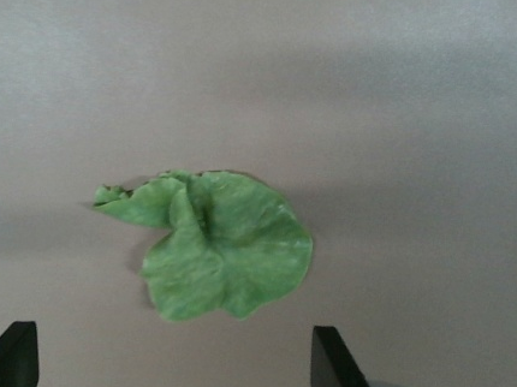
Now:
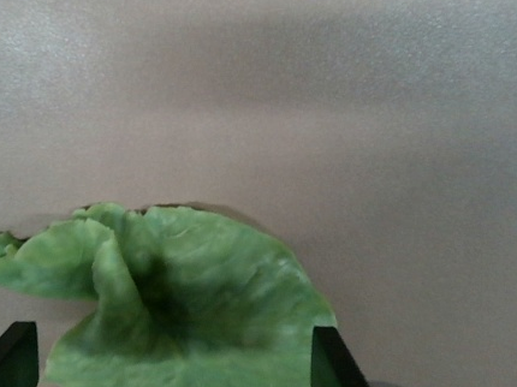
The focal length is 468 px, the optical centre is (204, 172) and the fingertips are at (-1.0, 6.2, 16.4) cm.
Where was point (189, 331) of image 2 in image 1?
[226, 243]
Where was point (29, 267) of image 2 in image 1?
[133, 207]
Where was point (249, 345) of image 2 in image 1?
[260, 254]
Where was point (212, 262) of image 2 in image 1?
[239, 203]
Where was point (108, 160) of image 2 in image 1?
[181, 143]
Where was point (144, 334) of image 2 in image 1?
[200, 245]
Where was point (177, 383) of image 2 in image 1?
[218, 275]
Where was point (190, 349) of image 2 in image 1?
[226, 254]
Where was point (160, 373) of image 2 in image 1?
[209, 268]
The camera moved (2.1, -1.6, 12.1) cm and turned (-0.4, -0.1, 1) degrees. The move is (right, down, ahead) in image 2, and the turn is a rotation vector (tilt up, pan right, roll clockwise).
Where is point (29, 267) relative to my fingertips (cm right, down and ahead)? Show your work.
Match in image 1: (133, 207)
Lens distortion: small
With the camera's turn undone = (133, 207) rotated by (0.4, 0.1, -1) degrees = (134, 205)
Disparity in x = 134 − 29 = 105 px
Pixels from centre = 134 − 204 = -70 px
Depth = (focal length × move right − pixels from centre × move ahead) ÷ disparity = (468 × 2.1 − (-70) × 12.1) ÷ 105 = (982.8 − (-847)) ÷ 105 = 1829.8 ÷ 105 = 17.4 cm
Right of the camera = (x − centre x) × depth ÷ focal length = (29 − 204) × 17.4 ÷ 468 = -6.5 cm
Down from the camera = (y − centre y) × depth ÷ focal length = (267 − 172) × 17.4 ÷ 468 = 3.5 cm
Offset = (right, down, depth) − fingertips = (-6.5, 3.5, 17.4) − (-1.0, 6.2, 16.4) = (-5.5, -2.7, 1.0) cm
Would closing now pinch that exact spot? no
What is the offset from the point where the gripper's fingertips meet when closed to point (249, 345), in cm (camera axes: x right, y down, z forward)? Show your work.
Match in image 1: (260, 254)
Lens distortion: small
With the camera's turn undone = (260, 254) rotated by (0.4, 0.1, -1) degrees = (262, 250)
Disparity in y = 250 − 345 = -95 px
Pixels from centre = 250 − 172 = 78 px
Depth = (focal length × move down − pixels from centre × move ahead) ÷ disparity = (468 × (-1.6) − 78 × 12.1) ÷ (-95) = (-748.8 − 943.8) ÷ (-95) = -1692.6 ÷ (-95) = 17.8 cm
Right of the camera = (x − centre x) × depth ÷ focal length = (249 − 204) × 17.8 ÷ 468 = 1.7 cm
Down from the camera = (y − centre y) × depth ÷ focal length = (345 − 172) × 17.8 ÷ 468 = 6.6 cm
Offset = (right, down, depth) − fingertips = (1.7, 6.6, 17.8) − (-1.0, 6.2, 16.4) = (2.7, 0.4, 1.4) cm
Would closing now pinch that exact spot? maybe
